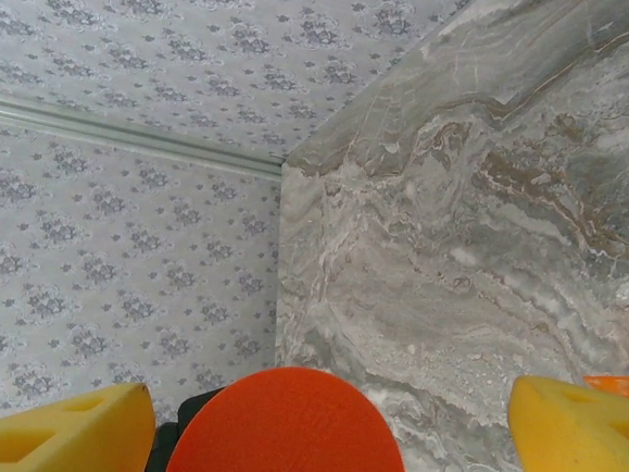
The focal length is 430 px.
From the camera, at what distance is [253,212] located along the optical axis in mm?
846

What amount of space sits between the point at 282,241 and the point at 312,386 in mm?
678

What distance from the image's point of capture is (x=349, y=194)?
0.59 m

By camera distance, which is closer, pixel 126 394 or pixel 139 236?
pixel 126 394

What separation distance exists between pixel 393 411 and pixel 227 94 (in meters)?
0.50

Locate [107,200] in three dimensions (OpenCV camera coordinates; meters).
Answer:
(-0.351, -0.060, 0.724)

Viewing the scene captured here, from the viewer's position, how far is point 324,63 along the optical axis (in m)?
0.57

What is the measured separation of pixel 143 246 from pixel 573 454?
2.456 ft

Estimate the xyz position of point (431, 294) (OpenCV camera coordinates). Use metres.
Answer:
(0.118, 0.058, 0.421)

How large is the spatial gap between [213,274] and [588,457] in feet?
2.48

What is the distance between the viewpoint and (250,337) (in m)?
0.79

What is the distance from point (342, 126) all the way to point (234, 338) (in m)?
0.42

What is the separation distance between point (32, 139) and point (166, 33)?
0.34 metres

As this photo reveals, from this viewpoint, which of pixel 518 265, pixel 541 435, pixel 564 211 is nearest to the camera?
pixel 541 435

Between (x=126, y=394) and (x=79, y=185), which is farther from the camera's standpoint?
(x=79, y=185)

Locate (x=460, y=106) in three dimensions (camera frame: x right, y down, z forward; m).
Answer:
(0.146, -0.130, 0.421)

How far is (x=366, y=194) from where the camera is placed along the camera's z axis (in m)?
0.55

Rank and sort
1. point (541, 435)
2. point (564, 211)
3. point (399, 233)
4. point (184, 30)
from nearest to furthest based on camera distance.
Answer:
point (541, 435)
point (564, 211)
point (399, 233)
point (184, 30)

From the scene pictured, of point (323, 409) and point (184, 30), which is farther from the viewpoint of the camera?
point (184, 30)

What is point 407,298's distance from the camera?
1.485ft

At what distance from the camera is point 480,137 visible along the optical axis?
1.281 feet

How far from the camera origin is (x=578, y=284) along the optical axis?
29.3cm

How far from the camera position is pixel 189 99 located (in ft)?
2.18
